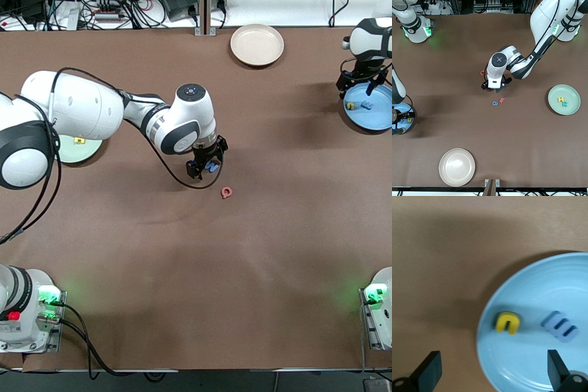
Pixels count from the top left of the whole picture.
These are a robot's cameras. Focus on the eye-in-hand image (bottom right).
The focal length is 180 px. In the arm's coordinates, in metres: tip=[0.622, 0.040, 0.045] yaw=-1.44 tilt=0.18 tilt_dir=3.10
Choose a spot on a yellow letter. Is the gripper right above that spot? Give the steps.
Yellow letter: pixel (507, 315)
Where the gripper would land: (497, 331)
Offset right in the picture ≈ 0.011 m
Offset up in the picture ≈ 0.018 m
Picture right, in the arm's axes = (cos(yaw), sin(yaw)) = (cos(-1.44), sin(-1.44)) = (0.130, -0.991)
Picture up, in the arm's axes = (-sin(yaw), cos(yaw)) = (0.991, 0.130)
Move = offset right * picture right + offset up * picture up = 0.011 * (0.130, -0.991) + 0.018 * (0.991, 0.130) = (0.019, -0.009) m
Target = tip + move = (0.622, 0.040) + (0.019, -0.009) = (0.641, 0.031) m
Distance to move = sqrt(0.019^2 + (-0.009)^2) = 0.021 m
Lined up (within 0.02 m)? 0.021 >= 0.02, so no
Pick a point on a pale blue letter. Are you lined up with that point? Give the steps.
Pale blue letter: pixel (560, 327)
Where the gripper would land: (497, 331)
Offset right in the picture ≈ 0.070 m
Offset up in the picture ≈ 0.004 m
Picture right, in the arm's axes = (cos(yaw), sin(yaw)) = (cos(-1.44), sin(-1.44)) = (0.130, -0.991)
Picture up, in the arm's axes = (-sin(yaw), cos(yaw)) = (0.991, 0.130)
Move = offset right * picture right + offset up * picture up = 0.070 * (0.130, -0.991) + 0.004 * (0.991, 0.130) = (0.013, -0.069) m
Target = tip + move = (0.622, 0.040) + (0.013, -0.069) = (0.635, -0.029) m
Distance to move = sqrt(0.013^2 + (-0.069)^2) = 0.070 m
Lined up (within 0.02 m)? 0.070 >= 0.02, so no
